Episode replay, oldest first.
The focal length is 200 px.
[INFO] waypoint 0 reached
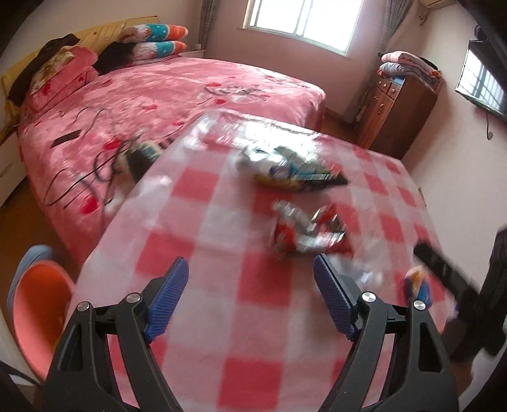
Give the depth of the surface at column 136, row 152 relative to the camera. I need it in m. 0.288
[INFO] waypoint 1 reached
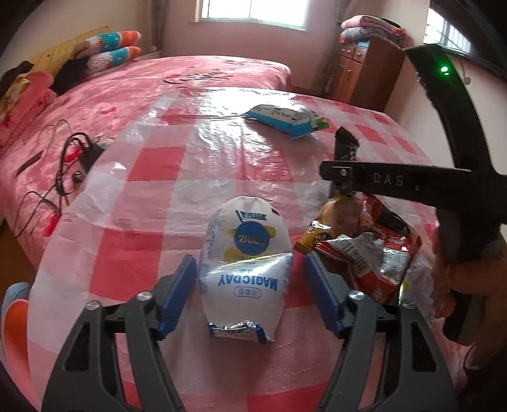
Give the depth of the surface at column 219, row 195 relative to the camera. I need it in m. 0.163
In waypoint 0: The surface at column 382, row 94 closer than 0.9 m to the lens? no
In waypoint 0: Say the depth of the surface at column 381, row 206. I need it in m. 0.303
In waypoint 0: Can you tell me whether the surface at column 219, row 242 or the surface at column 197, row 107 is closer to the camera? surface at column 219, row 242
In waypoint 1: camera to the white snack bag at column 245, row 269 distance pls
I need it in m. 0.103
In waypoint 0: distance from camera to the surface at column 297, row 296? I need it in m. 0.184
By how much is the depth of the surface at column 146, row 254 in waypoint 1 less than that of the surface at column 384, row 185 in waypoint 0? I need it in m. 0.230
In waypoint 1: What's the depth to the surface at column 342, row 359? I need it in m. 0.041
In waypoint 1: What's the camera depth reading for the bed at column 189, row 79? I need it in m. 0.653
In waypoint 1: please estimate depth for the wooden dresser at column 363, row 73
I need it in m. 0.955
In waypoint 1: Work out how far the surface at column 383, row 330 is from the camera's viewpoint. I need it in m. 0.057
